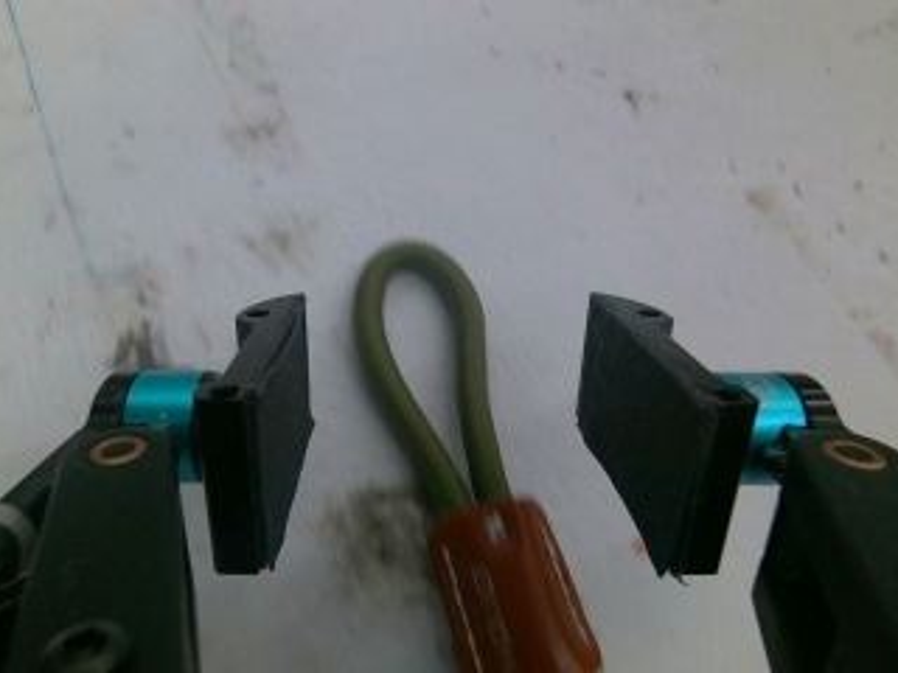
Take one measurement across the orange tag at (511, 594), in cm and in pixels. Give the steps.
Real span ≈ 2.4 cm
Edge pixels: (449, 611), (568, 579)
Span in the image = √((568 - 449)² + (611 - 579)²) = 123 px
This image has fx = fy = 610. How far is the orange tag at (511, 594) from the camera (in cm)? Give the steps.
Distance from the camera = focal length · real span / span in the image = 610 · 2.4 / 123 = 11.9 cm
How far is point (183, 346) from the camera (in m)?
0.137
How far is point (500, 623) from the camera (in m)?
0.111
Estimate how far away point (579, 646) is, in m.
0.111
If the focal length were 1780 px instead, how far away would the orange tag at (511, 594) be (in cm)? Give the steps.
Distance from the camera = focal length · real span / span in the image = 1780 · 2.4 / 123 = 34.7 cm
